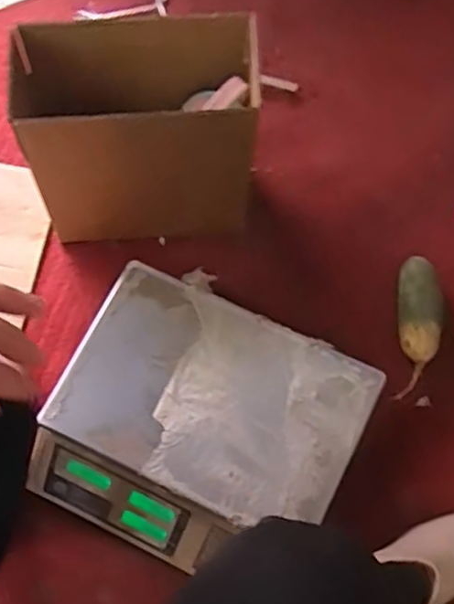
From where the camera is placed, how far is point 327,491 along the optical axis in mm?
661

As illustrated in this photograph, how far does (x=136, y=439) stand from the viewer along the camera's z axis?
2.201ft

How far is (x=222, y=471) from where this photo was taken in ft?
2.170

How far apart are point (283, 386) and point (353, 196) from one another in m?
0.329

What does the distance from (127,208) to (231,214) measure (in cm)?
13.9

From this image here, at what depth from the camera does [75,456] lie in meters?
0.690

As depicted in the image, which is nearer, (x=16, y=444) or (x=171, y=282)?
(x=16, y=444)

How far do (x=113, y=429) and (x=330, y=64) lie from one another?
2.325 ft

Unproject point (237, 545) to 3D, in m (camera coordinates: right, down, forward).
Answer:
(0.007, 0.154, 0.371)

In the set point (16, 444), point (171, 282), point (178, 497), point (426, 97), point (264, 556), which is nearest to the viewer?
point (264, 556)

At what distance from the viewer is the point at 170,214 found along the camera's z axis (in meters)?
0.876

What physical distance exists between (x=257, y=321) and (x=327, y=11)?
634 mm

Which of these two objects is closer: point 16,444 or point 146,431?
point 16,444

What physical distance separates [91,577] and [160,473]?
174 millimetres

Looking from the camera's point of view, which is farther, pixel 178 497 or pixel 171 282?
pixel 171 282

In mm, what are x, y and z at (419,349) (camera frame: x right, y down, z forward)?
(241, 65, 796)

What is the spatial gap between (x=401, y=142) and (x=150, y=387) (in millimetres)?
543

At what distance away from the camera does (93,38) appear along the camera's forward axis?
0.777 m

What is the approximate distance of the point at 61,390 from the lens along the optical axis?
690 mm

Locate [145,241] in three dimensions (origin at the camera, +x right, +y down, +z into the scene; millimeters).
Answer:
(-115, -78, 899)

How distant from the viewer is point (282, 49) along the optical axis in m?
1.101

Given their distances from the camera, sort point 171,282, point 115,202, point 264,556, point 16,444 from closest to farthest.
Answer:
1. point 264,556
2. point 16,444
3. point 171,282
4. point 115,202

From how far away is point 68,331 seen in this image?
84.7 cm
